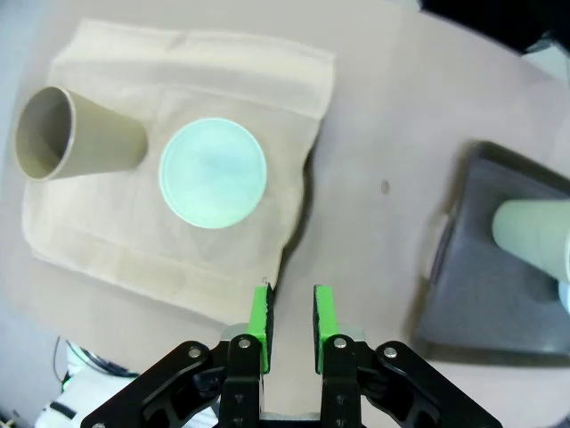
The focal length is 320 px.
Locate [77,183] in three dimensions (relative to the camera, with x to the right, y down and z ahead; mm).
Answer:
(-296, -52, 381)

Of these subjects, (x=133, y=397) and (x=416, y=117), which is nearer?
(x=133, y=397)

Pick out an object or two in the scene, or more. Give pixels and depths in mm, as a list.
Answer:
- pale green cup (534, 234): 261 mm

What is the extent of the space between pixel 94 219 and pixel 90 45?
0.26 metres

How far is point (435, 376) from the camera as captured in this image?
8.9cm

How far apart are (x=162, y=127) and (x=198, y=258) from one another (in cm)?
16.6

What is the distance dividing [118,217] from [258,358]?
359mm

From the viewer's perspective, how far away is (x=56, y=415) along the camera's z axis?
1.257 ft

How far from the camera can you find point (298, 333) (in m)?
0.40

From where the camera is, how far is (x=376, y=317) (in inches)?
15.42

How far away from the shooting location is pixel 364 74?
35.0 centimetres

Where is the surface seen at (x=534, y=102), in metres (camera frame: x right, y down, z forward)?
(0.343, -0.165, 0.337)

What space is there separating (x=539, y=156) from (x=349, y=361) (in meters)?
0.43

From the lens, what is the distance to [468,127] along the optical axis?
1.149 ft

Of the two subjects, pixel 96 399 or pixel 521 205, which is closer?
pixel 521 205

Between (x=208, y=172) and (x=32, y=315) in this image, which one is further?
(x=32, y=315)

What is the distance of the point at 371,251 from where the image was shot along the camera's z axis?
0.38m

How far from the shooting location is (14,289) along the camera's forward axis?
0.42 metres
